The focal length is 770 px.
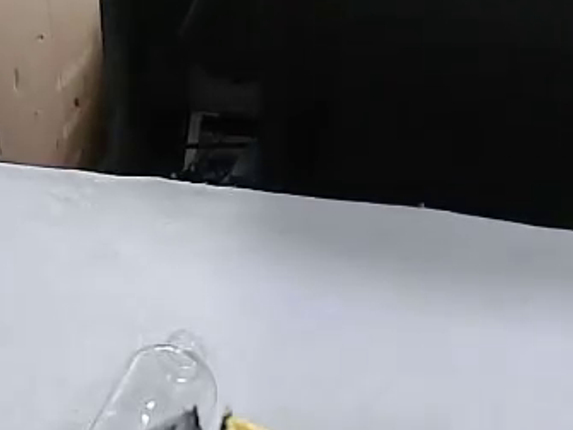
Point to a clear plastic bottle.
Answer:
(147, 389)

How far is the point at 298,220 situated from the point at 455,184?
0.189 metres

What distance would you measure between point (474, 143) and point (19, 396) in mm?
383

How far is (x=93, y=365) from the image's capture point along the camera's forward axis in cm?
33.9

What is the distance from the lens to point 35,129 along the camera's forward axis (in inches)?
47.20

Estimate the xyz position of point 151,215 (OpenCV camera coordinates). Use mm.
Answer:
(-80, 0, 457)

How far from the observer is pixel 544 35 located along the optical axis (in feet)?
1.667

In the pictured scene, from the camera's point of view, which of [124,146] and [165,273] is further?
[124,146]

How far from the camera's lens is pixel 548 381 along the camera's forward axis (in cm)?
35.3

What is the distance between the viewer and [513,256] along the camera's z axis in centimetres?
44.3

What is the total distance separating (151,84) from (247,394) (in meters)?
1.447

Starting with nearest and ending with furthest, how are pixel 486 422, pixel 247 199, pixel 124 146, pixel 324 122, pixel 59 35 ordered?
1. pixel 486 422
2. pixel 247 199
3. pixel 324 122
4. pixel 59 35
5. pixel 124 146

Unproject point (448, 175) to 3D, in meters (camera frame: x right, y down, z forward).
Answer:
(0.125, -0.030, 0.600)

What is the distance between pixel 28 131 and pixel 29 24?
15.6 cm

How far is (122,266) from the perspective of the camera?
0.408 metres

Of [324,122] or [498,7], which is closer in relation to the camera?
[498,7]

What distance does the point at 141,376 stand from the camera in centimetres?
33.3

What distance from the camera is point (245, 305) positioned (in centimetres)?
38.5
